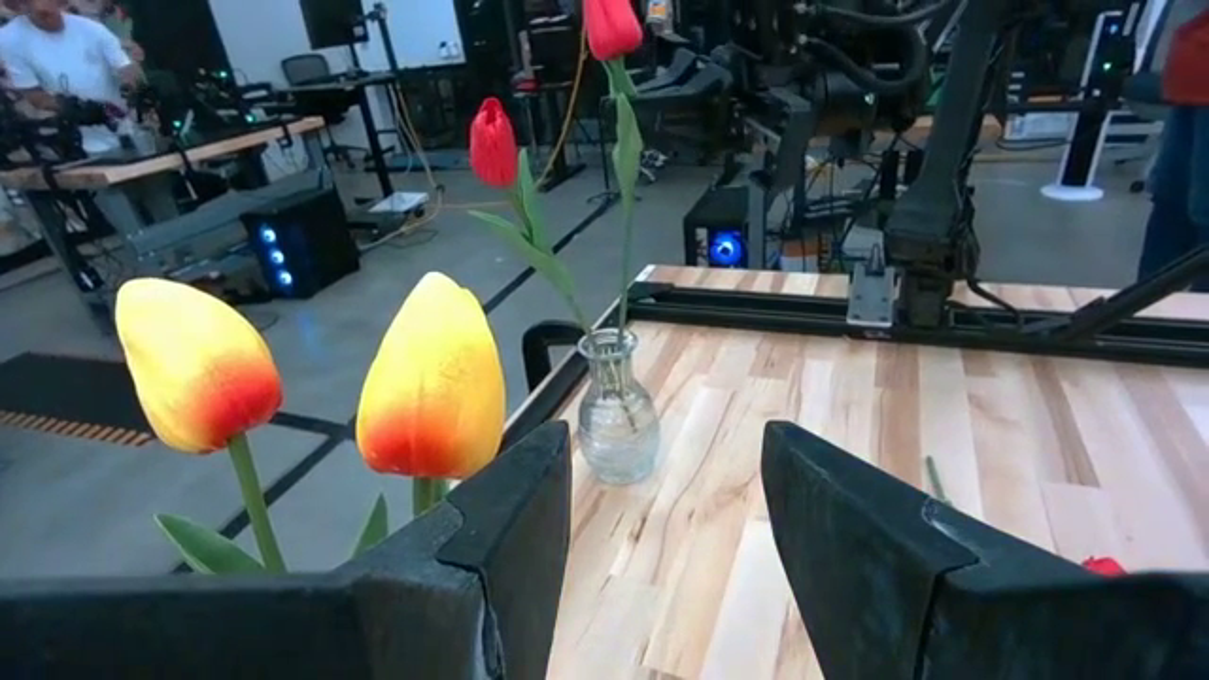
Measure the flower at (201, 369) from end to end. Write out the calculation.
Physical span ≈ 4.3 cm
Endpoints: (166, 280), (229, 438)
Span in the image = √((229 - 166)² + (438 - 280)²) = 170 px
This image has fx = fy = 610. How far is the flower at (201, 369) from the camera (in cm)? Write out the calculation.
Distance from the camera = focal length · physical span / span in the image = 610 · 4.3 / 170 = 15.4 cm
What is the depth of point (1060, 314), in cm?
67.9
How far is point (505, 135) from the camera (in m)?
0.369
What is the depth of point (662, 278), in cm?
93.7
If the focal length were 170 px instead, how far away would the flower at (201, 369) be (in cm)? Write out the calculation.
Distance from the camera = focal length · physical span / span in the image = 170 · 4.3 / 170 = 4.3 cm
